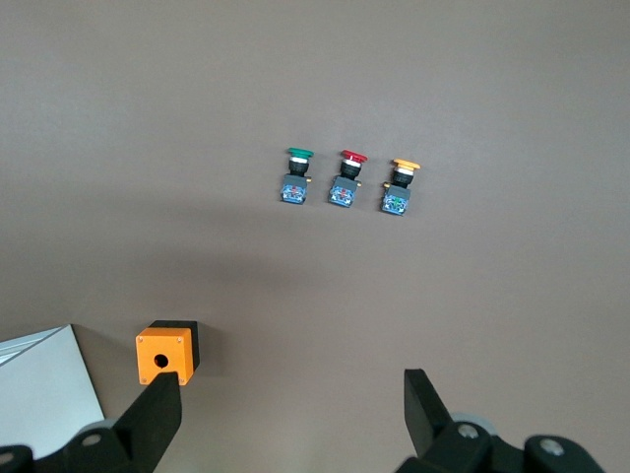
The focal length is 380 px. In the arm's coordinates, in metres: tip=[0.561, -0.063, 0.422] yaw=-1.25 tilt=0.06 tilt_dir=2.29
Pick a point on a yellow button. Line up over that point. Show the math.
Yellow button: at (399, 187)
Spot straight below the gripper: (322, 238)
Gap right in the image ~ 0.112 m
Gap up in the image ~ 0.076 m
Image right, in the arm's axes = (cos(yaw), sin(yaw)) = (cos(-1.25), sin(-1.25)) = (0.315, -0.949)
Image up, in the arm's axes = (-sin(yaw), cos(yaw)) = (0.949, 0.315)
Move = gap right * image right + gap up * image up = 0.112 * (0.315, -0.949) + 0.076 * (0.949, 0.315) = (0.107, -0.082) m
New position = tip + move = (0.561, -0.063) + (0.107, -0.082) = (0.668, -0.145) m
Distance to move = sqrt(0.107**2 + (-0.082)**2) = 0.135 m
Lined up to begin with (within 0.02 m)? 0.135 >= 0.02, so no
